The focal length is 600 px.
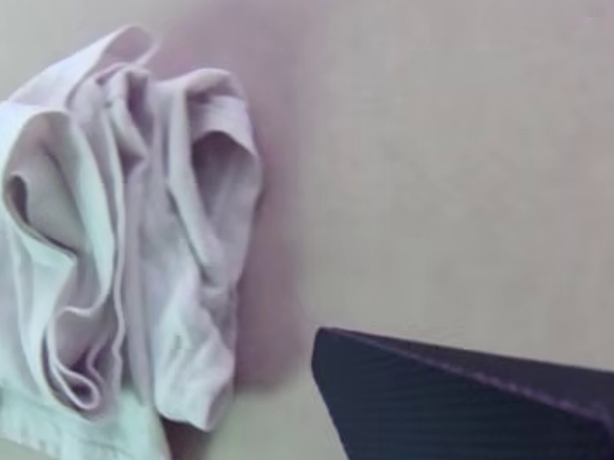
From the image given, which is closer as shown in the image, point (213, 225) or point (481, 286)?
point (481, 286)

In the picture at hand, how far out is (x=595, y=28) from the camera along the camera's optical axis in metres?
0.190

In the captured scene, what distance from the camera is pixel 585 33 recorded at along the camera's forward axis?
0.629 ft

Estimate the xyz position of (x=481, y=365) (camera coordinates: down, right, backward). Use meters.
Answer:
(0.017, 0.023, -0.074)

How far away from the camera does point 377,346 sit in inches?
3.61

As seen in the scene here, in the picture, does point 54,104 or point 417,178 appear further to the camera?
point 417,178

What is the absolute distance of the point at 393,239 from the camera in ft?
0.711

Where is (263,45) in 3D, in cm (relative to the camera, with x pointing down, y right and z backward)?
(-7.8, -1.6, -24.4)

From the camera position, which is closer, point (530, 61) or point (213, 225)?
point (530, 61)

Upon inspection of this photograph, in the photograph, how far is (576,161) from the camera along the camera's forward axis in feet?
0.630

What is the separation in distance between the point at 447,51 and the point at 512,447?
177 millimetres

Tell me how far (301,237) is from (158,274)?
0.057 m

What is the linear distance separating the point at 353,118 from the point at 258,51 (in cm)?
5.3

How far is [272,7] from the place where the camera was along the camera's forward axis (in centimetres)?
24.4

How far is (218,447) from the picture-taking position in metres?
0.236

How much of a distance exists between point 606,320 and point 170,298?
158 millimetres

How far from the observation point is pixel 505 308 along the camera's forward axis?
0.198 meters

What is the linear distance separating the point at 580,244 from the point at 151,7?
0.719 feet

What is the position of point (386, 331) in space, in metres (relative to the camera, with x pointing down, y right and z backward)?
(0.036, 0.030, -0.215)

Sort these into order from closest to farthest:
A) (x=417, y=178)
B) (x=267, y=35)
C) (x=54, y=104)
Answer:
(x=54, y=104)
(x=417, y=178)
(x=267, y=35)

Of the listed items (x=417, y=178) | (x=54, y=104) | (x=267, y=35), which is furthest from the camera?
(x=267, y=35)

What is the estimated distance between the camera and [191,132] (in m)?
0.215

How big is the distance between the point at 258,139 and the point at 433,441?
0.181 m
